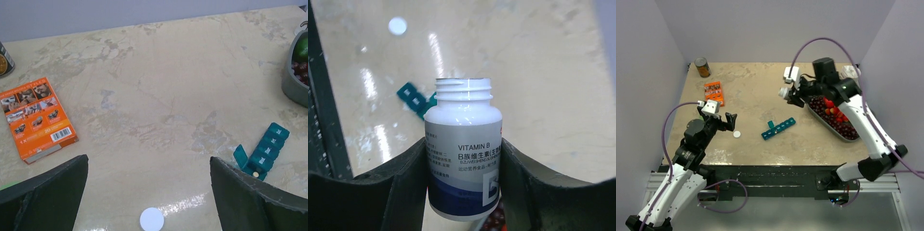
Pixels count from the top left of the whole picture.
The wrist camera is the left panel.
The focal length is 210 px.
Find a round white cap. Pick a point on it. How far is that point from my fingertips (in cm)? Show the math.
Where the fingertips would meet: at (148, 161), depth ≈ 14.8 cm
Round white cap: at (152, 219), depth ≈ 33.2 cm
Forward = object depth − fingertip depth = 33.2 − 14.8 = 18.4 cm
Right of the fingertips ≈ -0.4 cm
Down from the fingertips ≈ 12.3 cm
Total distance = √(forward² + right² + down²) = √(18.4² + (-0.4)² + 12.3²) = 22.1 cm
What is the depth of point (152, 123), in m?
0.442
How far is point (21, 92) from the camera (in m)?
0.432
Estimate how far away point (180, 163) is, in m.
0.398
